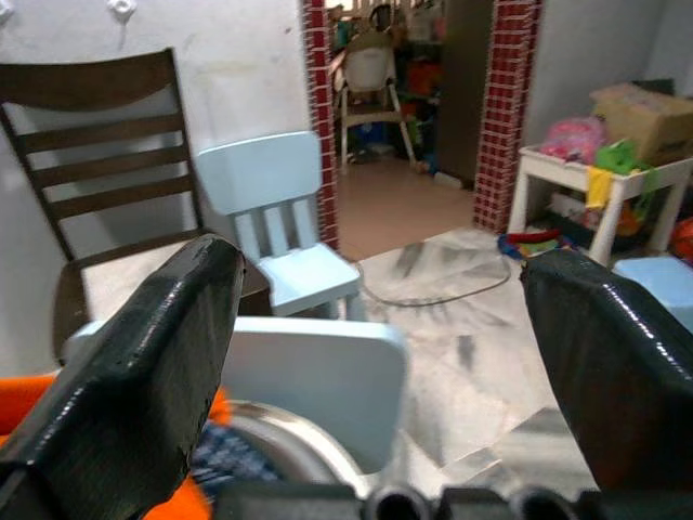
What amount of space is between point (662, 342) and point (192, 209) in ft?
4.096

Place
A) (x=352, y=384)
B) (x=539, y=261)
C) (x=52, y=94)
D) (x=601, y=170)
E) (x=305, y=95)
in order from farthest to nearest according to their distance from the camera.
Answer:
(x=601, y=170), (x=305, y=95), (x=52, y=94), (x=352, y=384), (x=539, y=261)

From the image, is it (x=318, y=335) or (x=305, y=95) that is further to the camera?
(x=305, y=95)

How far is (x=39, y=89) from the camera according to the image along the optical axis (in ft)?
3.093

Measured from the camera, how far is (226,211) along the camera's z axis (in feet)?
4.035

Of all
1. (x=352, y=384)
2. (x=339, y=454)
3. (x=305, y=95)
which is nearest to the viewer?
(x=339, y=454)

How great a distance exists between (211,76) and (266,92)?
0.506ft

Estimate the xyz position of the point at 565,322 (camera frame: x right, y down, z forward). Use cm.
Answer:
(4.2, 1.3, 8.3)

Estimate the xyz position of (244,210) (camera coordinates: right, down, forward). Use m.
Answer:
(-0.288, -0.121, 1.249)

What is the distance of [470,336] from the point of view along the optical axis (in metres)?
1.385

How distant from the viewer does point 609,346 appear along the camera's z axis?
70 millimetres

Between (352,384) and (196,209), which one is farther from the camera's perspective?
(196,209)

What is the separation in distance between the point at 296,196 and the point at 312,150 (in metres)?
0.144

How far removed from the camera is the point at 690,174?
1683mm

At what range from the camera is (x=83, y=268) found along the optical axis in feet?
3.304

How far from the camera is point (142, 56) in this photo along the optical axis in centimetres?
102.2

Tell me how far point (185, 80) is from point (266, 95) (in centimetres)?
21.9

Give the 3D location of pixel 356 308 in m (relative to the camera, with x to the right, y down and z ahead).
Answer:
(0.031, 0.152, 1.217)

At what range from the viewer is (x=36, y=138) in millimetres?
953

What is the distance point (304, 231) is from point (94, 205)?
1.861ft

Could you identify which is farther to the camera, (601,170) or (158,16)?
(601,170)

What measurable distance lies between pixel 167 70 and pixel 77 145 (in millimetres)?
270

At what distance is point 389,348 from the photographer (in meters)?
0.454
